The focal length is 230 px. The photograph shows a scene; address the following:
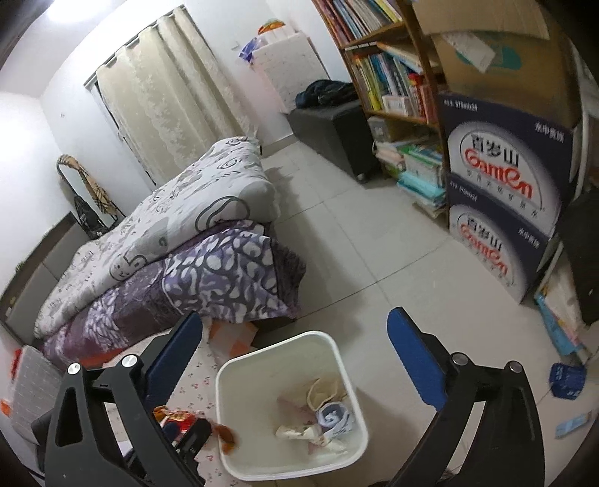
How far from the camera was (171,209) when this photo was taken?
67.5 cm

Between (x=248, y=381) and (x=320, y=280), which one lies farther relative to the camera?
(x=320, y=280)

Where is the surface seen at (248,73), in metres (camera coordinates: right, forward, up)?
(-0.468, 1.773, 1.727)

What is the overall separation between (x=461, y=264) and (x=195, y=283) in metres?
0.742

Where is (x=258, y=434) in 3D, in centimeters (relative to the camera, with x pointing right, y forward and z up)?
(-7.1, 34.0, -36.3)

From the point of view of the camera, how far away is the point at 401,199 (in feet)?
2.992

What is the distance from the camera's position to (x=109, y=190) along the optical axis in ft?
6.873

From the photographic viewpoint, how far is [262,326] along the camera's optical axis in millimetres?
667

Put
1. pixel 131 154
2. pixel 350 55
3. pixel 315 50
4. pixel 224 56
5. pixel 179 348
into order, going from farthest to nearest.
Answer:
pixel 131 154 > pixel 224 56 > pixel 315 50 > pixel 350 55 > pixel 179 348

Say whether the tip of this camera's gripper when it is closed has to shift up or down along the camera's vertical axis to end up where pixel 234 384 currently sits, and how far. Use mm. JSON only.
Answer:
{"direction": "down", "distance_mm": 216}

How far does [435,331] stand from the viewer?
1.599 feet

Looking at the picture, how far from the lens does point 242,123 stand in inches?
79.84

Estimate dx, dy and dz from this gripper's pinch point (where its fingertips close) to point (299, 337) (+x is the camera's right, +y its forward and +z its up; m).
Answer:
(0.006, 0.228, -0.109)

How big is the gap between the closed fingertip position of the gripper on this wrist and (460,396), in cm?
9.7

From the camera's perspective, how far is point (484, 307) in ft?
1.479

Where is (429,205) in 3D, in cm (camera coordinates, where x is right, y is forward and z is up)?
(44.7, 66.7, 14.3)

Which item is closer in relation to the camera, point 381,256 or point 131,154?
point 381,256

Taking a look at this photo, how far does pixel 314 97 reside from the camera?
1.179 meters

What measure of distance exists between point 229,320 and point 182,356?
0.448 m

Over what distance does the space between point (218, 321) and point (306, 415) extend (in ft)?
1.060

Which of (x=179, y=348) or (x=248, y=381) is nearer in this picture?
(x=179, y=348)

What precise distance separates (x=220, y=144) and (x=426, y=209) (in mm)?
1362

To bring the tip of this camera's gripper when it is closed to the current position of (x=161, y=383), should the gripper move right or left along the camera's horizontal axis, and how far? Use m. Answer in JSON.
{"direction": "left", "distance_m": 0.051}

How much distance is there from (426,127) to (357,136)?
1.098 feet

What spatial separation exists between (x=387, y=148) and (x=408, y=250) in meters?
0.447

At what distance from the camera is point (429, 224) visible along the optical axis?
74.3 centimetres

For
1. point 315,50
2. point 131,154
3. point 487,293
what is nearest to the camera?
point 487,293
